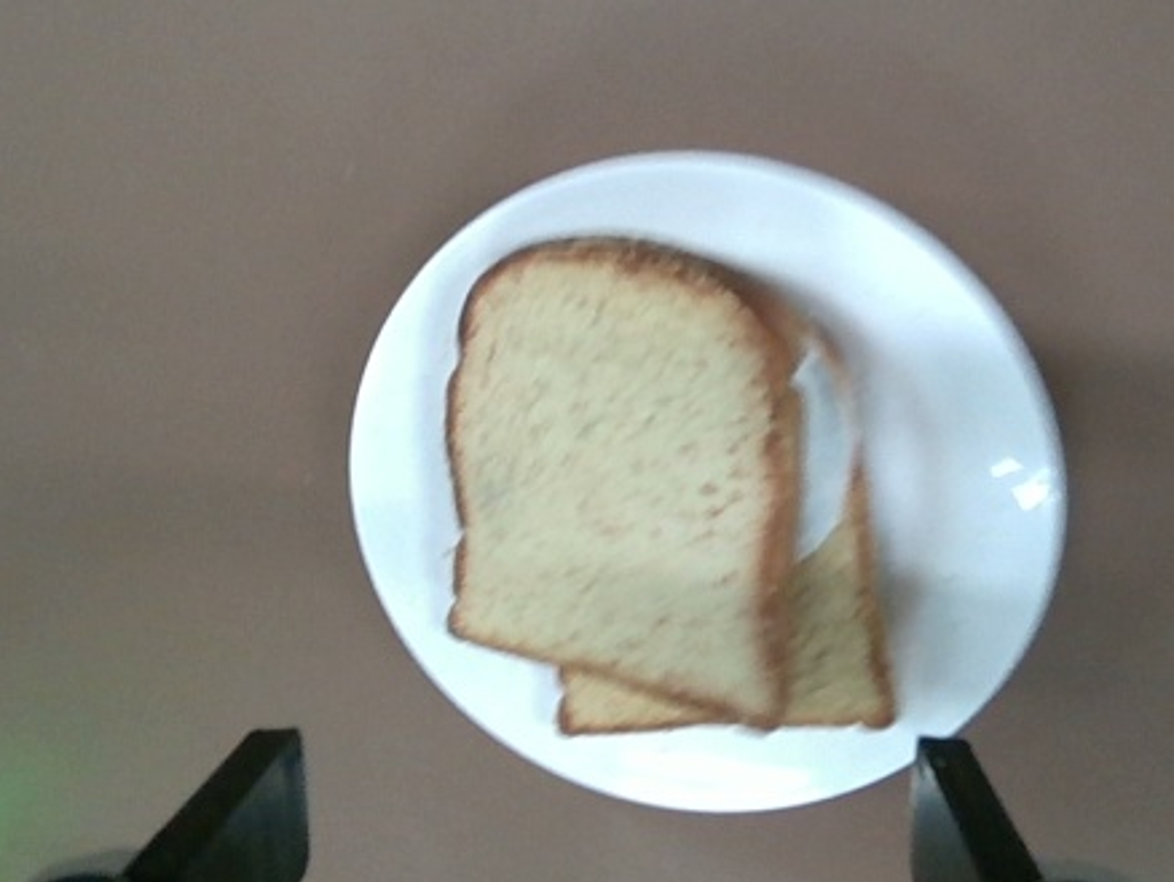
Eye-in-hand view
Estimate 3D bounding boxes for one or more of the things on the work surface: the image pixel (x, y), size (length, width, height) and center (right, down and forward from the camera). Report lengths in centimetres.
- white plate: [966, 454]; [22.5, 22.4, 3.3]; [3.6, 1.8, 34.5] cm

